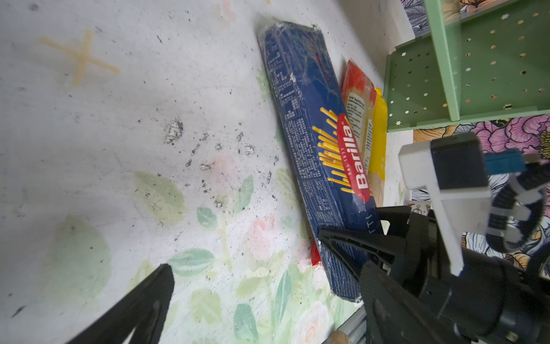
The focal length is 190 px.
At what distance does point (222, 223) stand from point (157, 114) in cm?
9.5

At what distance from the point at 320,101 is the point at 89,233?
0.653ft

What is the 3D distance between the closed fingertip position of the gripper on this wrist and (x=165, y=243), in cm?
8.6

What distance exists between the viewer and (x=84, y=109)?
0.364ft

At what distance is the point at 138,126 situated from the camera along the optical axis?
128 millimetres

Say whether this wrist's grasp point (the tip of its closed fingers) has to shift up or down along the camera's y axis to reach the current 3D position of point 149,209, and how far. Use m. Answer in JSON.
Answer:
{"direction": "up", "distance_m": 0.023}

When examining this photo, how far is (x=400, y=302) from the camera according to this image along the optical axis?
73mm

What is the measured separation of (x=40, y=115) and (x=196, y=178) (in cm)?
8.8

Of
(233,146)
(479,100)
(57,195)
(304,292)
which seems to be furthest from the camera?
(479,100)

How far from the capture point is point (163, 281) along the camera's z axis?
8.6 cm

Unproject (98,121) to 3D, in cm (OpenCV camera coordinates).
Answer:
(-10.1, -2.4, 11.5)

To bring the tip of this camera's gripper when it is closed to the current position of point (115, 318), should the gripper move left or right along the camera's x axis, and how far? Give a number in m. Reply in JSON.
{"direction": "left", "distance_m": 0.048}

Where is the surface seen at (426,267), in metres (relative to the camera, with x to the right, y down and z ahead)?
(0.124, 0.074, 0.150)

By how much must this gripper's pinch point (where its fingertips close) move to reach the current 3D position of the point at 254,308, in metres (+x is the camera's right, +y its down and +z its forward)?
(-0.013, 0.083, 0.100)

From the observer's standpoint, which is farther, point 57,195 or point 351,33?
point 351,33

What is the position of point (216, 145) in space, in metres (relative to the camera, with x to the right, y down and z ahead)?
(-0.044, -0.016, 0.166)

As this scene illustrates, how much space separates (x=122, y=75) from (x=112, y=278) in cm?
11.9

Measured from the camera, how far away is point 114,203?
12.0cm

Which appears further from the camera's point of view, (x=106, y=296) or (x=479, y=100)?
(x=479, y=100)

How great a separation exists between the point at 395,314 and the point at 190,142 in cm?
15.2

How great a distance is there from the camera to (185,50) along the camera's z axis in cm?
14.9

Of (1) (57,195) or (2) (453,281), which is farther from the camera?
(2) (453,281)

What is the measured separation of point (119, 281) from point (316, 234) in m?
0.18

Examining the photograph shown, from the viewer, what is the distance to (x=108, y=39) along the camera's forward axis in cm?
11.8

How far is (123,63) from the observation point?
0.404 feet

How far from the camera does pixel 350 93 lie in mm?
290

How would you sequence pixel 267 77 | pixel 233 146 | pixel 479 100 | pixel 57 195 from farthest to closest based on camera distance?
pixel 479 100 > pixel 267 77 > pixel 233 146 > pixel 57 195
